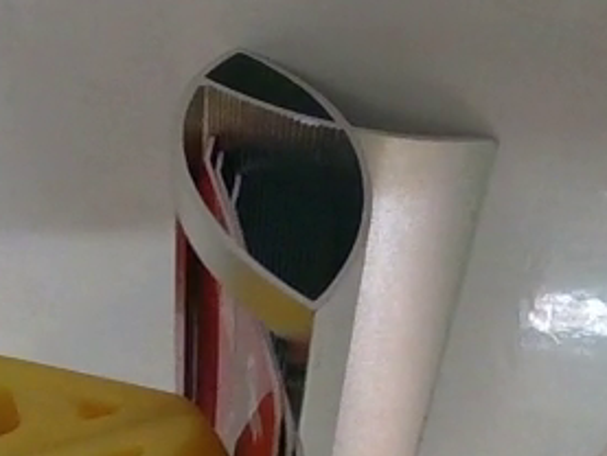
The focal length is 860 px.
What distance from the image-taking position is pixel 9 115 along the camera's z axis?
173mm

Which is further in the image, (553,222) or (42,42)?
(42,42)

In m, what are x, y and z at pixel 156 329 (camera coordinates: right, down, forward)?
(-0.031, 0.021, 0.179)

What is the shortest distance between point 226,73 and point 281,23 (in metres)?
0.011

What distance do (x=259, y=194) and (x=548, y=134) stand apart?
0.038m

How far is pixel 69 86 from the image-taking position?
159mm

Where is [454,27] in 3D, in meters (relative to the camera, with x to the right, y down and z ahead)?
(0.020, -0.026, 0.113)

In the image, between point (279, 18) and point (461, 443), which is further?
point (461, 443)

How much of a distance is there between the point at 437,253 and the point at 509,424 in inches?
1.32

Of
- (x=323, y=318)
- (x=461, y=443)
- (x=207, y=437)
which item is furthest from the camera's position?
(x=461, y=443)

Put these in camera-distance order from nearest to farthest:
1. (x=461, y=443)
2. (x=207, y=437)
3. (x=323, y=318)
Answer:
(x=323, y=318) < (x=207, y=437) < (x=461, y=443)

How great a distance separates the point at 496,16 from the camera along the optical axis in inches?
4.29

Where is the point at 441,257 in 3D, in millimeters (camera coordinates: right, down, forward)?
(20, 4, 127)

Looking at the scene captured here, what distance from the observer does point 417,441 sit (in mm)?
149

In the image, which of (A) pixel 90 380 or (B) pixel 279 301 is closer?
(B) pixel 279 301

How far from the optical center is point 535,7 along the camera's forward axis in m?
0.106

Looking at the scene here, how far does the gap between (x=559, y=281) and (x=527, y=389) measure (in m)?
0.021

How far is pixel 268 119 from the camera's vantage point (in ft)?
0.383

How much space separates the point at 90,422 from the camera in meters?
0.115

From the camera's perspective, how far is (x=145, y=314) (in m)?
0.180

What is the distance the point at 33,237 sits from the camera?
0.621 feet

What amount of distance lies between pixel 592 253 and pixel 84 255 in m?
0.107

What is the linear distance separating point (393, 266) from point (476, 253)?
12 millimetres
